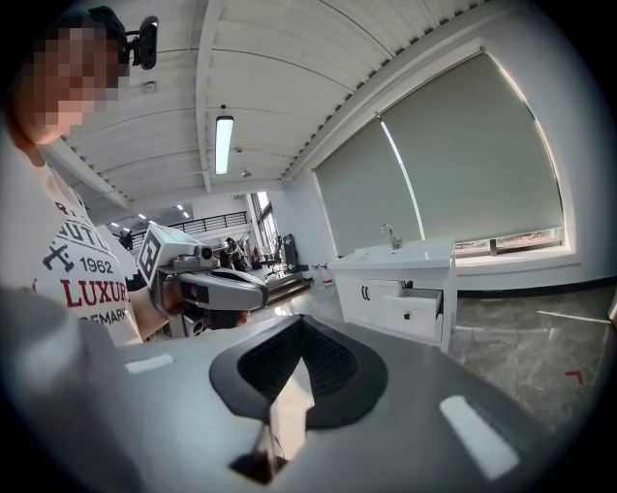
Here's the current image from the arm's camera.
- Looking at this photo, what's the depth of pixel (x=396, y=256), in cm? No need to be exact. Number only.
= 111
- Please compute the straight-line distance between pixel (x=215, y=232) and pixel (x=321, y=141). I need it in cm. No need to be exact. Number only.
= 409
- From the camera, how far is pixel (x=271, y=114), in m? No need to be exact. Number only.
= 1.69
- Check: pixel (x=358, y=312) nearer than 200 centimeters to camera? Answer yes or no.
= Yes
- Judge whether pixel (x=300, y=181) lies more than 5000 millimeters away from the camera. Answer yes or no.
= No
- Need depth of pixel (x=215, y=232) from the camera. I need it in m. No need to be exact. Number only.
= 4.32
